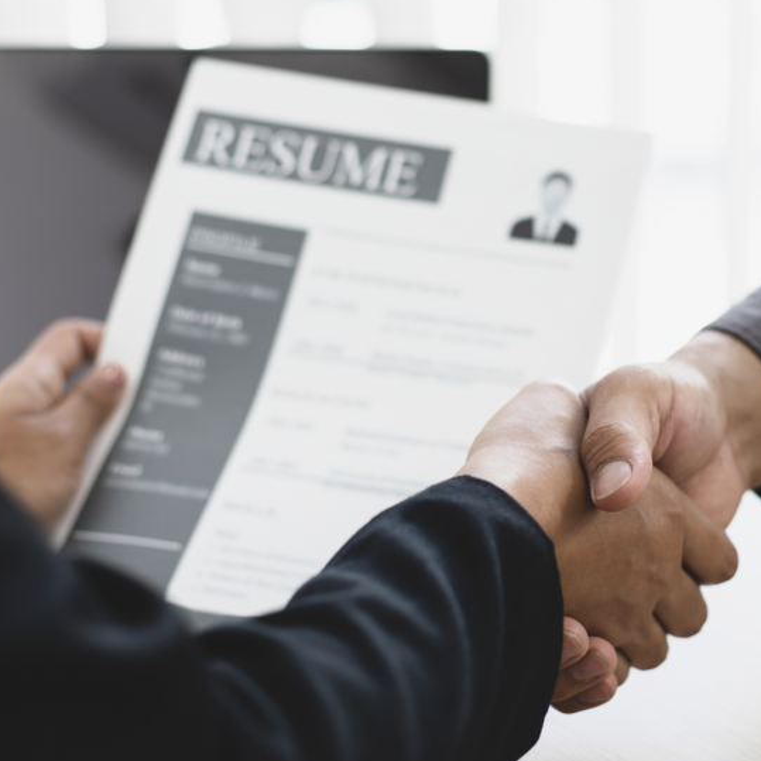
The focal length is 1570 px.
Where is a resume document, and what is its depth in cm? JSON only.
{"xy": [333, 318], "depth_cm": 66.9}
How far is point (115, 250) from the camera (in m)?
0.736
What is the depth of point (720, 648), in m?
0.629
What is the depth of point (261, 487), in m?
0.644
